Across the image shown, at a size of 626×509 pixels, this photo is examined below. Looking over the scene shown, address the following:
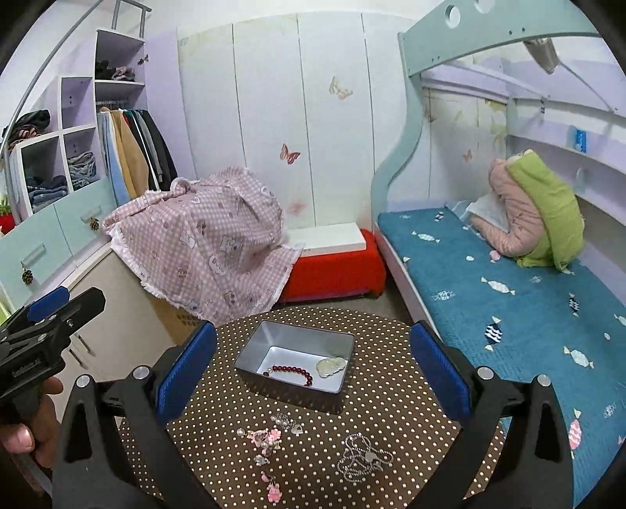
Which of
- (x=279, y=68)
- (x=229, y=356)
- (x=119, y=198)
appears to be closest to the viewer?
(x=229, y=356)

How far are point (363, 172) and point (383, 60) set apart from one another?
2.525 feet

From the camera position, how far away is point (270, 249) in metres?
1.329

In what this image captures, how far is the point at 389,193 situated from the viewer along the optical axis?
148.7cm

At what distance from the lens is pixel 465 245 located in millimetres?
1098

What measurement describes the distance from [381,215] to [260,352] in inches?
52.63

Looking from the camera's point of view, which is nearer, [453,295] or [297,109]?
[453,295]

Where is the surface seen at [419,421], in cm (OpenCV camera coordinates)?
(13.8, 21.6, 23.6)

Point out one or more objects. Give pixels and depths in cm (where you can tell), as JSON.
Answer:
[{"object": "pink charms", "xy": [271, 439], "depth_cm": 23.8}, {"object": "checked cloth", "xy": [211, 243], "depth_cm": 88.1}, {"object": "bed", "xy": [509, 298], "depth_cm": 72.5}, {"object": "red stool", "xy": [333, 270], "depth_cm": 135.1}, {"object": "silver chain", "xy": [364, 458]}, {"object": "red bracelet", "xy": [292, 372]}]

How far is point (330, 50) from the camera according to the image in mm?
1044

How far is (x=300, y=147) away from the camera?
4.460ft

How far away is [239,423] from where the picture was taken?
263 millimetres

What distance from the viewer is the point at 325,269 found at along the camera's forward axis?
134.6cm

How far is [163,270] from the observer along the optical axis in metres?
0.846

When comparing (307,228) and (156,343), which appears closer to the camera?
(156,343)

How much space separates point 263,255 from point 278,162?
58.3 centimetres

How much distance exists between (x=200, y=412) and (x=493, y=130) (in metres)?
2.100

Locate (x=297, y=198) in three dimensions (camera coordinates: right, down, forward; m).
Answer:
(-0.096, -0.363, 1.523)
